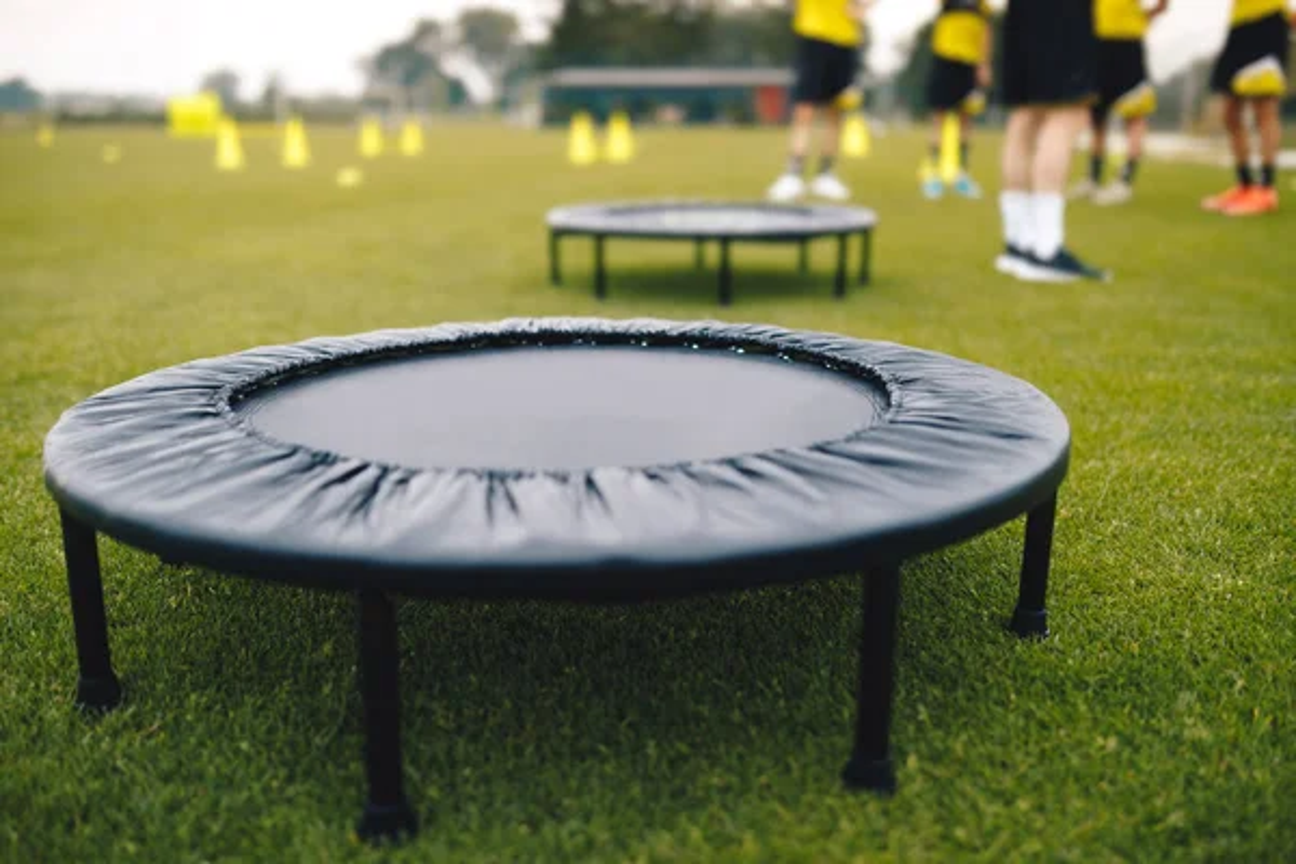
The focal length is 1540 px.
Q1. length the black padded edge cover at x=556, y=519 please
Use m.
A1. Around 1.01 metres

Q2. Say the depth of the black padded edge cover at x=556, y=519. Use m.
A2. Around 1.50 metres

